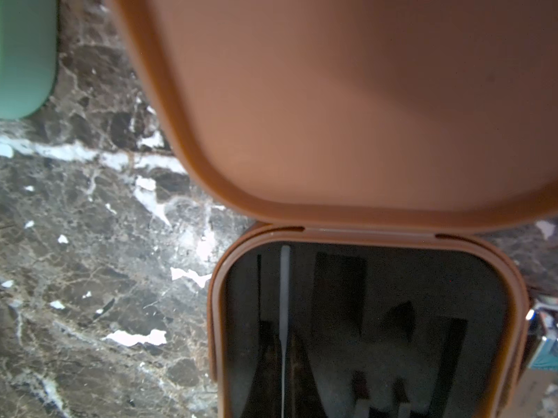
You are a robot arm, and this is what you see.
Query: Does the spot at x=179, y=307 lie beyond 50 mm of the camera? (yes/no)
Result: yes
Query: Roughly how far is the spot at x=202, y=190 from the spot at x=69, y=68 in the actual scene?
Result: about 66 mm
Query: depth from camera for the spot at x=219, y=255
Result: about 103 mm
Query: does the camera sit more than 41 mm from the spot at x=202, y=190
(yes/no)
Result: yes
